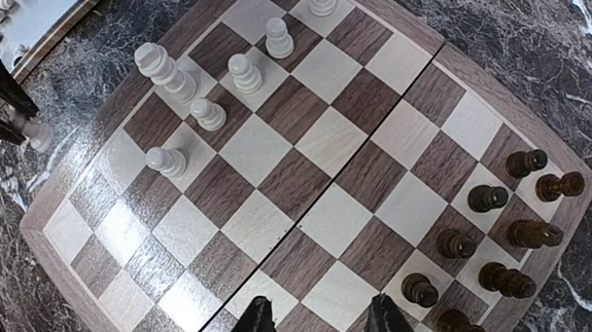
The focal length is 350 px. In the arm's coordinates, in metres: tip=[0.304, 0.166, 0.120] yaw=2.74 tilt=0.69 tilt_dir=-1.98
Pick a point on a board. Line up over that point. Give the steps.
Board: at (307, 205)
Spot straight below the gripper: (320, 272)
Gap right in the image ≈ -0.008 m
Gap up in the image ≈ 0.036 m
Image right, in the arm's axes = (cos(yaw), sin(yaw)) = (cos(2.74), sin(2.74)) = (-0.920, 0.391)
Image up, in the arm's axes = (-sin(yaw), cos(yaw)) = (-0.391, -0.920)
Move = gap right × image right + gap up × image up = -0.008 × (-0.920, 0.391) + 0.036 × (-0.391, -0.920) = (-0.007, -0.036) m
Goal = tip + move = (0.304, 0.166) + (-0.007, -0.036) = (0.297, 0.130) m
Length of the move = √((-0.007)² + (-0.036)²) = 0.037 m
Lined up before moving (within 0.02 m)? 0.037 ≥ 0.02, so no
